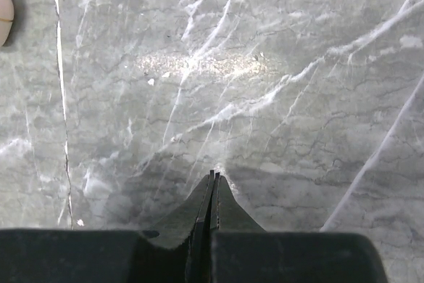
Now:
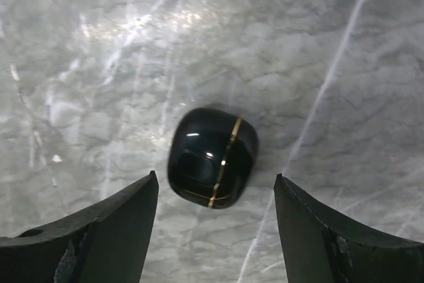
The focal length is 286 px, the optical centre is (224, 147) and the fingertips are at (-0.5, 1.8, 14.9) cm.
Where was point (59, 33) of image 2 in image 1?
[108, 128]
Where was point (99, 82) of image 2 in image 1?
[131, 173]
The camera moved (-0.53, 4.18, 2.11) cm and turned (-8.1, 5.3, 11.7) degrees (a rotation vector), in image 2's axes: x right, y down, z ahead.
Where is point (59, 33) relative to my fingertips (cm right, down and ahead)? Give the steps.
In image 1: (108, 128)
Lens distortion: small
With the camera's turn undone = (108, 128) rotated by (8.1, -5.3, -11.7) degrees = (68, 114)
Disparity in y = 114 - 33 = 81 px
Pixels from centre = 114 - 147 = -33 px
Depth = (focal length * move down - pixels from centre * move ahead) / disparity = (286 * 4.18 - (-33) * 2.11) / 81 = (1195.48 - (-69.63)) / 81 = 1265.11 / 81 = 15.6 cm
Right of the camera ~ -9.1 cm
Down from the camera ~ -6.4 cm
From the fingertips = (right, down, depth) - fingertips = (-9.1, -6.4, 15.6) - (-0.5, 1.8, 14.9) = (-8.6, -8.2, 0.7) cm
Between the fingers? no
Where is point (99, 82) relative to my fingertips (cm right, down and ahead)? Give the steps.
In image 1: (131, 173)
Lens distortion: small
With the camera's turn undone = (131, 173) rotated by (8.1, -5.3, -11.7) degrees = (105, 154)
Disparity in y = 154 - 82 = 72 px
Pixels from centre = 154 - 147 = 7 px
Depth = (focal length * move down - pixels from centre * move ahead) / disparity = (286 * 4.18 - 7 * 2.11) / 72 = (1195.48 - 14.77) / 72 = 1180.71 / 72 = 16.4 cm
Right of the camera = (x - centre x) * depth / focal length = (99 - 224) * 16.4 / 286 = -7.2 cm
Down from the camera = (y - centre y) * depth / focal length = (82 - 147) * 16.4 / 286 = -3.7 cm
From the fingertips = (right, down, depth) - fingertips = (-7.2, -3.7, 16.4) - (-0.5, 1.8, 14.9) = (-6.7, -5.5, 1.5) cm
Between the fingers? no
